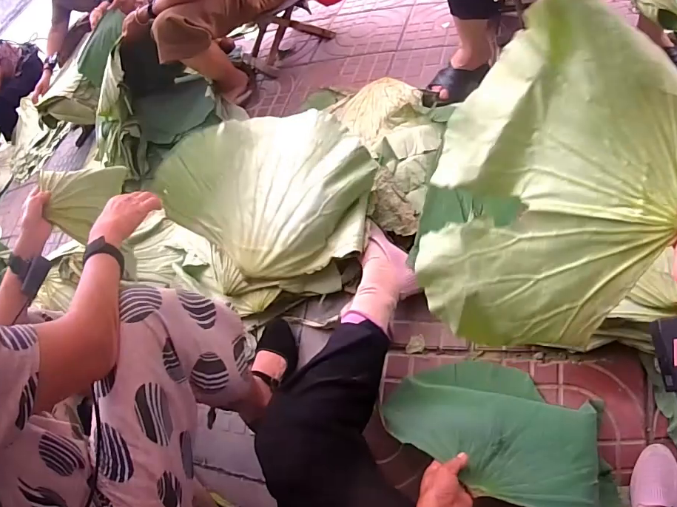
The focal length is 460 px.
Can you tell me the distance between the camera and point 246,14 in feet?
3.823

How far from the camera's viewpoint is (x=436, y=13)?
134.0 centimetres

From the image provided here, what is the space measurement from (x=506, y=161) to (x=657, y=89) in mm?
198

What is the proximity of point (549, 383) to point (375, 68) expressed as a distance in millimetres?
1000

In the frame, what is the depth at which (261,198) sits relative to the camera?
37.21 inches

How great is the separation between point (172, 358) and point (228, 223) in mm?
474

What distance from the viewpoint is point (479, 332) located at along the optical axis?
52.9cm

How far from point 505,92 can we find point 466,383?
1.556 feet

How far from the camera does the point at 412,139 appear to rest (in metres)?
0.946

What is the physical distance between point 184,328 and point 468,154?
0.420 meters

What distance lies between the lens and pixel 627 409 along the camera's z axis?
0.594 m

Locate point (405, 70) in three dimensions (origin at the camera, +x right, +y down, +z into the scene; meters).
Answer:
(0.167, -0.525, 1.225)

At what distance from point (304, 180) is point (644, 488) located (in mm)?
801

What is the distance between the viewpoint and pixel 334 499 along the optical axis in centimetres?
46.3

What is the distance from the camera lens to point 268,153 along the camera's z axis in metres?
0.957

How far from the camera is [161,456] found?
1.633 ft

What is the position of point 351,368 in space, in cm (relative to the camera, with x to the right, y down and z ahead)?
(1.5, 16.5, 64.4)

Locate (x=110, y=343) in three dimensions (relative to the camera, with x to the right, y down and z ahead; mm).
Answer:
(-282, 100, 491)
